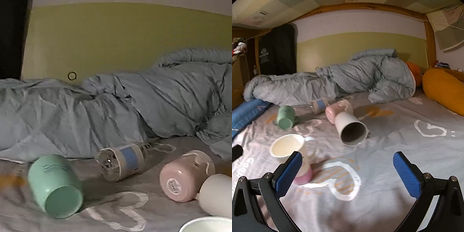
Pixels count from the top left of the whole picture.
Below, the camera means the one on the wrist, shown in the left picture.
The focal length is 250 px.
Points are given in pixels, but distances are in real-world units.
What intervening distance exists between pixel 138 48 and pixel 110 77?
324 mm

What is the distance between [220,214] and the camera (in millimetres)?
344

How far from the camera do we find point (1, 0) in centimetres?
93.7

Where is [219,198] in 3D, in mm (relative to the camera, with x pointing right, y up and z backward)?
(164, -127, -352)

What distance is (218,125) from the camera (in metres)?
0.85

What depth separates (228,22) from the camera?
111.9 cm

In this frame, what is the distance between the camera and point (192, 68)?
89.5cm

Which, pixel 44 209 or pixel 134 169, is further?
pixel 134 169

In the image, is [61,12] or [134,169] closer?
[134,169]

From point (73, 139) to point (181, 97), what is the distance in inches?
15.34

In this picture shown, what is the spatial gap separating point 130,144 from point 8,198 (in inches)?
11.80

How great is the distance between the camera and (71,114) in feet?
2.25

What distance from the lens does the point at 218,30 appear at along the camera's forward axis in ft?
3.69

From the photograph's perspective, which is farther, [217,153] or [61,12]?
[61,12]

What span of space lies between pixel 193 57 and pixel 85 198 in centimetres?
74.9

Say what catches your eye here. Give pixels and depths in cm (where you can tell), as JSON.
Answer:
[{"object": "crumpled grey duvet", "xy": [90, 108], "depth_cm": 72.6}, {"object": "blue-banded clear cup", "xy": [119, 161]}, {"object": "pink cup", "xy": [183, 174], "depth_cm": 42.7}, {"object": "green mug", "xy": [55, 187], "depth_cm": 38.1}]

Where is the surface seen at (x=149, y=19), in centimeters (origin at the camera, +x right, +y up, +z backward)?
(14.1, 45.8, -109.3)

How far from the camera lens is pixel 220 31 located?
3.696ft
